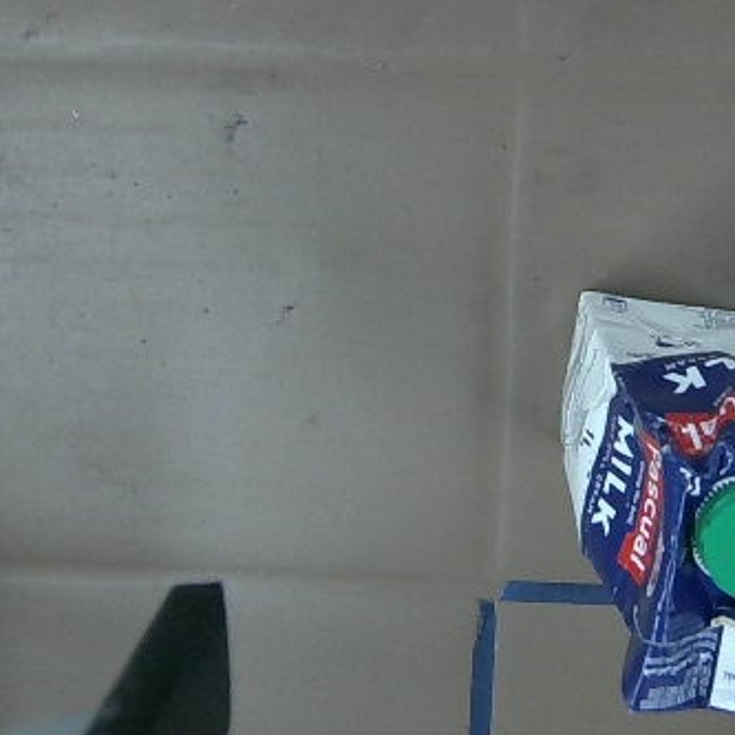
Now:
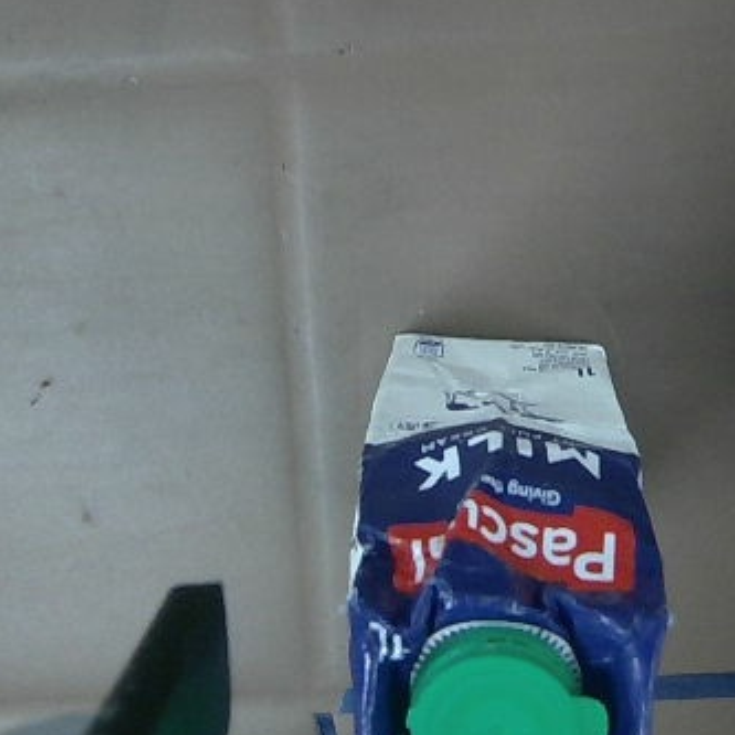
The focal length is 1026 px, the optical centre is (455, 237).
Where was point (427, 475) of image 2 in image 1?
[676, 384]
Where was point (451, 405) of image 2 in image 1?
[658, 343]
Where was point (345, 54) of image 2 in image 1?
[566, 59]
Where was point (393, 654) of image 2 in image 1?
[694, 490]
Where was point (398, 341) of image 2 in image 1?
[586, 296]
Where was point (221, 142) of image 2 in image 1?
[457, 123]
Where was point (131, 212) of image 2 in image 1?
[376, 174]
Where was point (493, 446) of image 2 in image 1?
[731, 366]
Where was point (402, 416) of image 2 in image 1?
[626, 348]
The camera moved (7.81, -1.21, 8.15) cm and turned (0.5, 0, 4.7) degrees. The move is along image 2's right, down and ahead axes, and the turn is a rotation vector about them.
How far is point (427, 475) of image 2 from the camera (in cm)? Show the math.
Same point in image 1: (676, 384)
Lens distortion: small
Corrected for the turn = (676, 384) rotated by (-0.5, 0, -4.7) degrees = (688, 375)
Parallax in x = 688 - 427 = 261 px
Pixels from centre = 688 - 455 = 233 px
Depth = (focal length * move right - pixels from centre * move ahead) / parallax = (1026 * 7.81 - 233 * 8.15) / 261 = (8013.06 - 1898.95) / 261 = 6114.11 / 261 = 23.4 cm
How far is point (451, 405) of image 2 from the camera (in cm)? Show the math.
Same point in image 1: (658, 343)
Lens distortion: small
Corrected for the turn = (658, 343) rotated by (-0.5, 0, -4.7) degrees = (667, 335)
Parallax in x = 667 - 451 = 216 px
Pixels from centre = 667 - 455 = 212 px
Depth = (focal length * move right - pixels from centre * move ahead) / parallax = (1026 * 7.81 - 212 * 8.15) / 216 = (8013.06 - 1727.8) / 216 = 6285.26 / 216 = 29.1 cm
